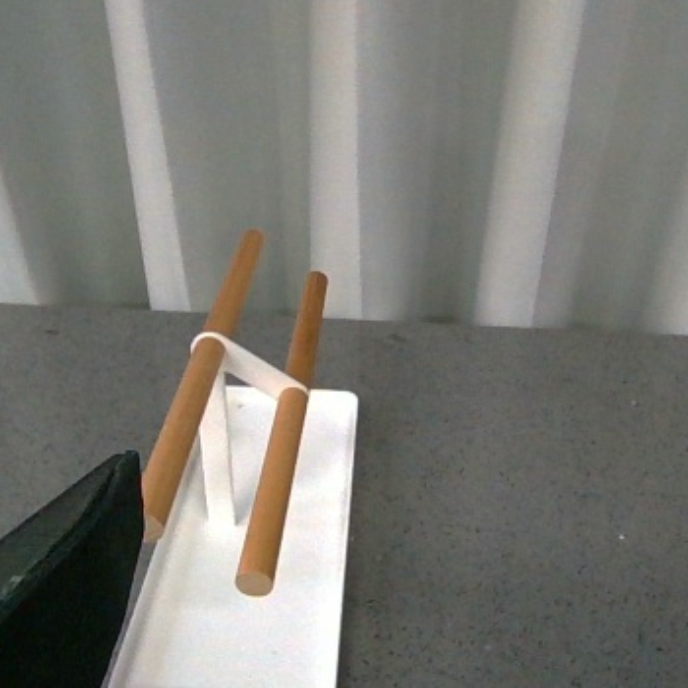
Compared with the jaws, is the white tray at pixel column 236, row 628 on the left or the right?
I'm going with left.
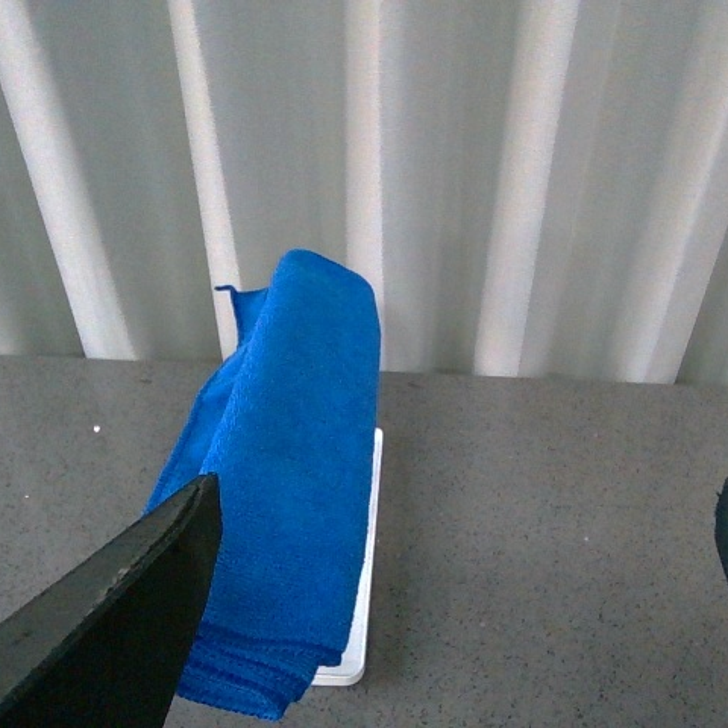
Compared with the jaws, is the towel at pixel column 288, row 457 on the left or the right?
I'm going with left.
